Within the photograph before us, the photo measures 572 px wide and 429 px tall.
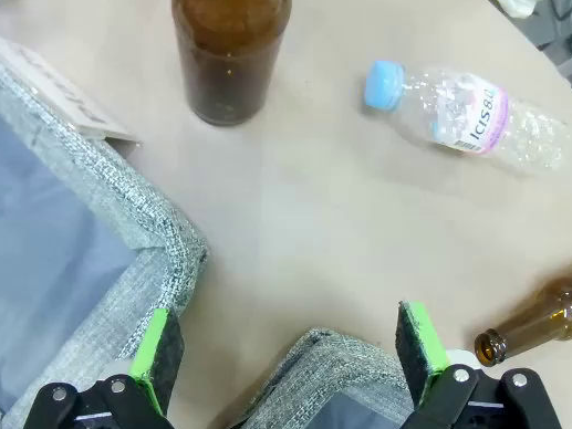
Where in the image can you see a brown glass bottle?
[231,37]

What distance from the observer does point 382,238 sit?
0.272 metres

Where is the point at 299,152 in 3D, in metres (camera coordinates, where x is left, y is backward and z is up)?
(-0.009, -0.269, 0.042)

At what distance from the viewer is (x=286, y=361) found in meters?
0.242

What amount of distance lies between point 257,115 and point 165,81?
0.069 metres

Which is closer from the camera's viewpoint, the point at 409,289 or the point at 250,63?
the point at 250,63

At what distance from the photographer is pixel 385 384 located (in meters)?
0.246

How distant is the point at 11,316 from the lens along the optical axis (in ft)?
0.703

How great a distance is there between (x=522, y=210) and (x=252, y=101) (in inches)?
9.37

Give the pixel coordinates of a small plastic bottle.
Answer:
(465, 114)

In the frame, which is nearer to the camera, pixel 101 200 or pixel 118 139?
pixel 101 200

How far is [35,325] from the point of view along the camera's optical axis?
216mm

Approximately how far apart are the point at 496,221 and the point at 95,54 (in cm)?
33.3

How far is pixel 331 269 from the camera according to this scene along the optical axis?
264 millimetres

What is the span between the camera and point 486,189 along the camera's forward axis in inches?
11.50

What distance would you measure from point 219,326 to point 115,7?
247 millimetres

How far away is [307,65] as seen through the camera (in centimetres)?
27.8

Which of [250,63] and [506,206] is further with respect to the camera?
[506,206]

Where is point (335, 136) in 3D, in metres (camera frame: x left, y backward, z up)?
(-0.035, -0.275, 0.055)
